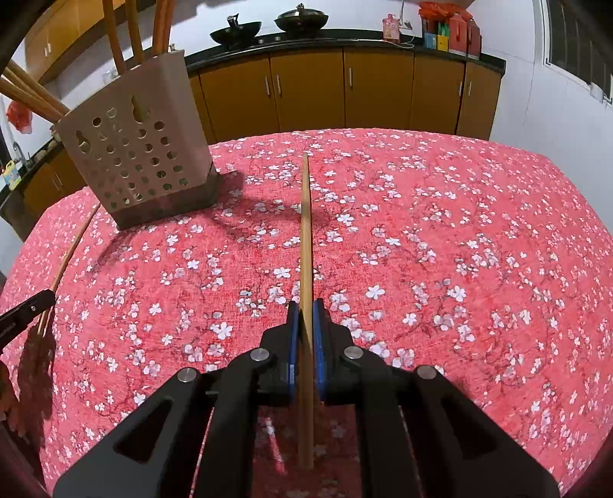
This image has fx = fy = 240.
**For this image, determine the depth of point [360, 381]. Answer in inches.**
Roughly 2.5 in.

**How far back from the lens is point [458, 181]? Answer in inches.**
7.9 in or so.

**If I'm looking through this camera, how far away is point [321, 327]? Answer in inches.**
I'd say 3.6 in.

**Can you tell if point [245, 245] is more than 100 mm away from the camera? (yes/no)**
yes

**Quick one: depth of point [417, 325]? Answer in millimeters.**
The depth is 115 mm.

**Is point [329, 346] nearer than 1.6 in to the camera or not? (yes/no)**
no

